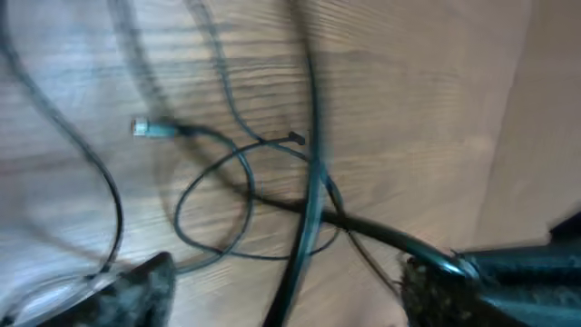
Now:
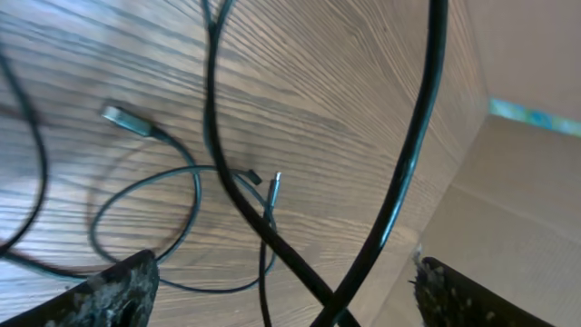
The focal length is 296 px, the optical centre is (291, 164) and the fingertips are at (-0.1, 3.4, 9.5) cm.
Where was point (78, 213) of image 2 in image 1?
[159, 218]
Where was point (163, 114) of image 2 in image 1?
[191, 107]
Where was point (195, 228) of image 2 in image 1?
[259, 200]
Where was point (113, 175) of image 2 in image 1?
[174, 177]
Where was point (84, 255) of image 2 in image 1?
[179, 250]
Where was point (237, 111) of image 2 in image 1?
[257, 78]
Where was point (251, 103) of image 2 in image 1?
[267, 65]
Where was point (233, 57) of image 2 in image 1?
[228, 28]
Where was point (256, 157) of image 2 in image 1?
[292, 116]
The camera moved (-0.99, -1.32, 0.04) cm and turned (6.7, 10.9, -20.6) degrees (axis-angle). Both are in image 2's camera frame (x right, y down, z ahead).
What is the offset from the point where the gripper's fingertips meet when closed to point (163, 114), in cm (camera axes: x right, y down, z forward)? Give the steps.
In image 1: (191, 107)
Lens distortion: small
Corrected for the turn = (191, 107) rotated by (-6.7, -10.9, 20.6) degrees = (150, 95)
Parallax in y = 95 - 114 = -19 px
Pixels from centre = 95 - 164 = -69 px
Depth = (focal length * move down - pixels from centre * move ahead) / parallax = (296 * (-1.32) - (-69) * 0.04) / (-19) = (-390.72 - (-2.76)) / (-19) = -387.96 / (-19) = 20.4 cm
Right of the camera = (x - centre x) * depth / focal length = (163 - 291) * 20.4 / 296 = -8.8 cm
Down from the camera = (y - centre y) * depth / focal length = (114 - 164) * 20.4 / 296 = -3.4 cm
Offset = (right, down, depth) - fingertips = (-8.8, -3.4, 20.4) - (-0.1, 3.4, 9.5) = (-8.7, -6.8, 10.9) cm
Between the fingers? no
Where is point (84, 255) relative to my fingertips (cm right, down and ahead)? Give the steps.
In image 1: (179, 250)
Lens distortion: small, but the point shifts too little to triangulate reliably
Depth by eye ≈ 20.7 cm
Right of the camera ≈ -14.6 cm
Down from the camera ≈ 6.5 cm
Offset = (right, down, depth) - fingertips = (-14.6, 6.5, 20.7) - (-0.1, 3.4, 9.5) = (-14.5, 3.1, 11.2) cm
Between the fingers? no
